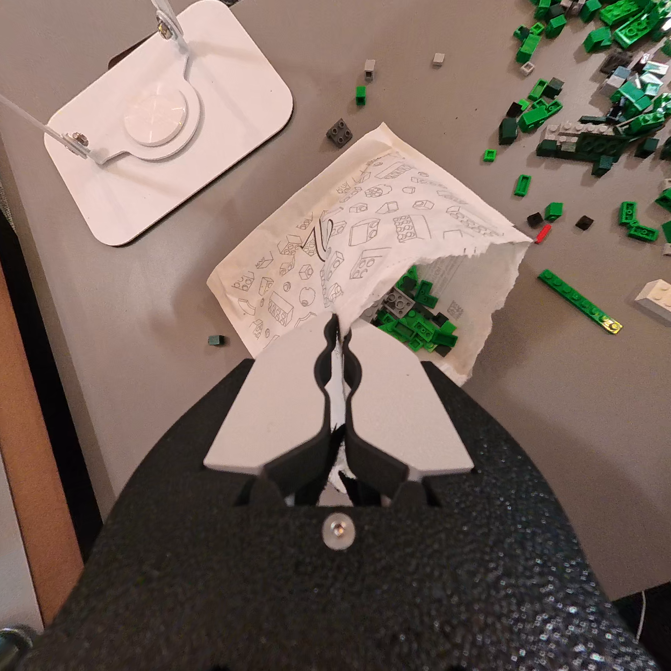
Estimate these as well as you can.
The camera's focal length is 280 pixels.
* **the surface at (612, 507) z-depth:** 194 mm
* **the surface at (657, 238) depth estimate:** 206 mm
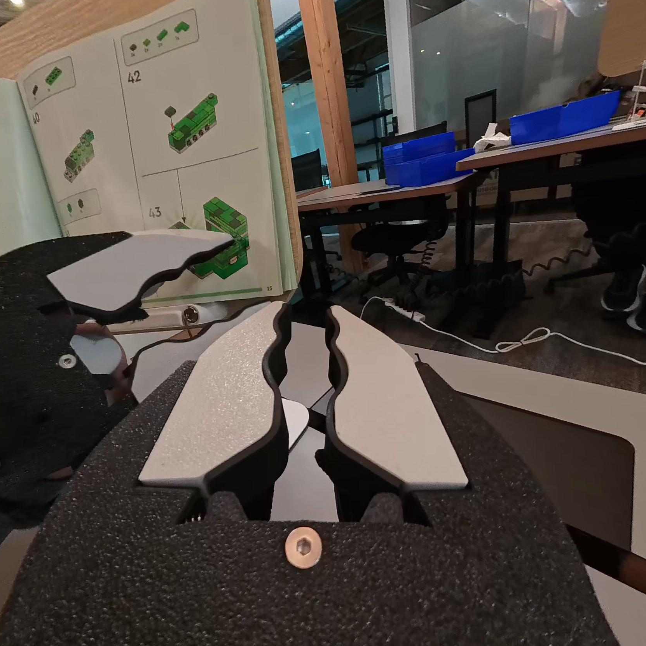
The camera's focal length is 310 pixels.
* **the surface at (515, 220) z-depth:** 3278 mm
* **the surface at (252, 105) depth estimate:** 186 mm
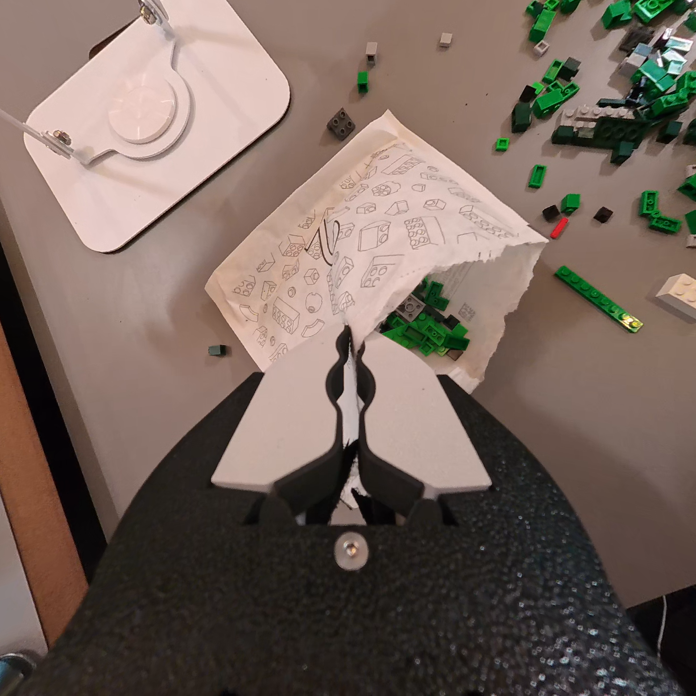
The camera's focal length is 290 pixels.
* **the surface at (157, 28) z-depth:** 260 mm
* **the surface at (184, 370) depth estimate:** 245 mm
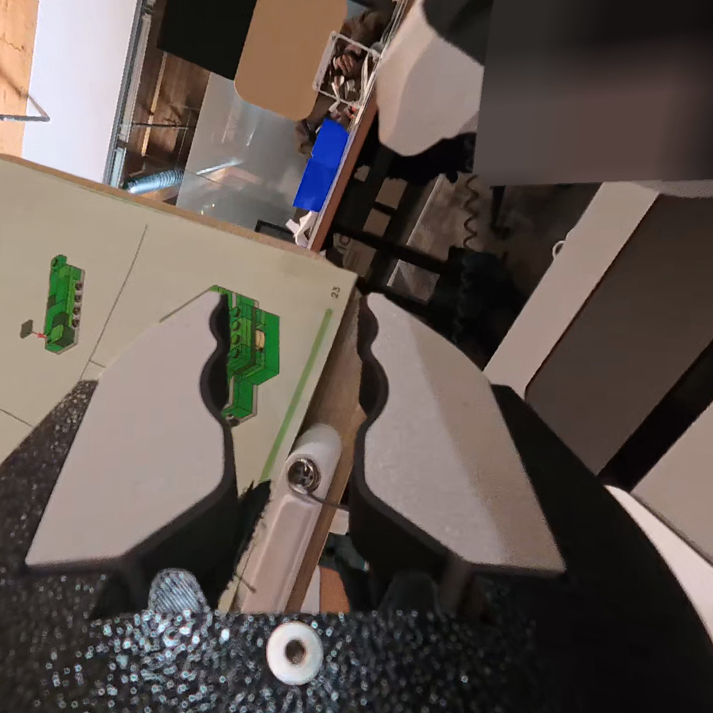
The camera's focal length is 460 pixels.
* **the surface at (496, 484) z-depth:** 78 mm
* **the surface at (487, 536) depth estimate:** 70 mm
